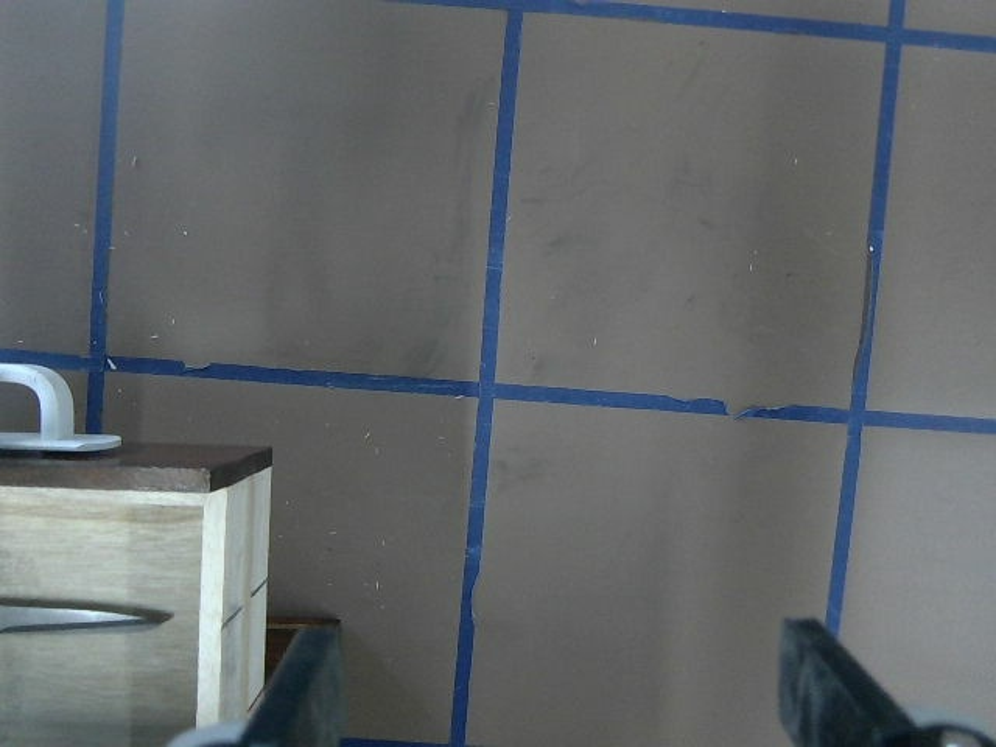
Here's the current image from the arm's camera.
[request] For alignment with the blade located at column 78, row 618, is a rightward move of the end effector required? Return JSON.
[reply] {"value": false}
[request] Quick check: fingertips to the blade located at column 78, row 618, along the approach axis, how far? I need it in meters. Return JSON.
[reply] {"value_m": 0.169}
